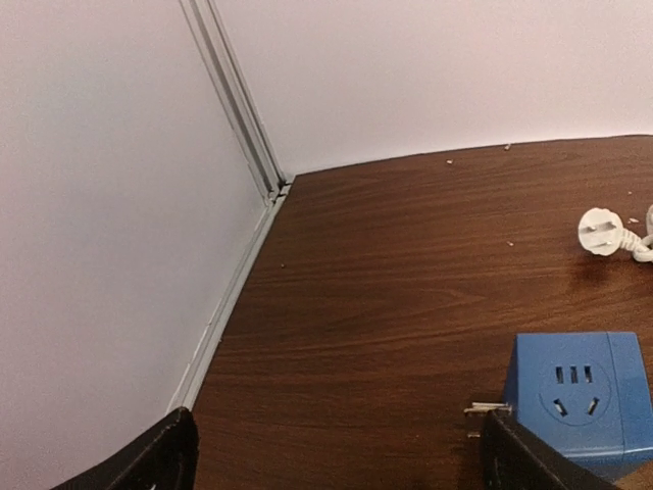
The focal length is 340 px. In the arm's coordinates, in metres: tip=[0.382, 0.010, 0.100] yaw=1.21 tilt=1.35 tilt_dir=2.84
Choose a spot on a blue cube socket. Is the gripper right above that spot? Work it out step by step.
Blue cube socket: pixel (576, 392)
Where the gripper would land: below the image
Error right in the image: about 0.087 m
Error up in the image: about 0.008 m
Image right, in the arm's axes = (cos(yaw), sin(yaw)) = (cos(1.21), sin(1.21)) = (0.353, 0.936)
Image up, in the arm's axes = (-sin(yaw), cos(yaw)) = (-0.936, 0.353)
Move = error right * image right + error up * image up = 0.087 * (0.353, 0.936) + 0.008 * (-0.936, 0.353) = (0.023, 0.084) m
New position = tip + move = (0.382, 0.010) + (0.023, 0.084) = (0.405, 0.094) m
Length of the move = sqrt(0.023^2 + 0.084^2) = 0.087 m
Lined up (within 0.02 m)? 0.087 >= 0.02, so no
